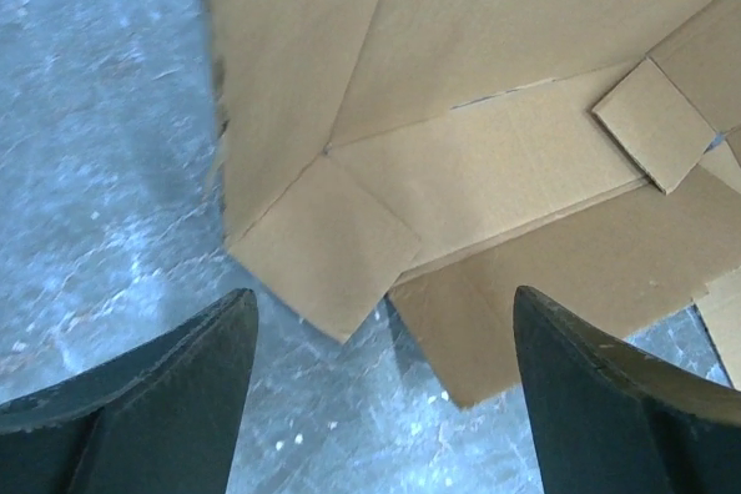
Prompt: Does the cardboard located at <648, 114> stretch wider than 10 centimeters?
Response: no

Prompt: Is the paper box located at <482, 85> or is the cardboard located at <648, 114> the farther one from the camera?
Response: the cardboard

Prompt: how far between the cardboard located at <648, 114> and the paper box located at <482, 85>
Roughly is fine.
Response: roughly 10 centimeters

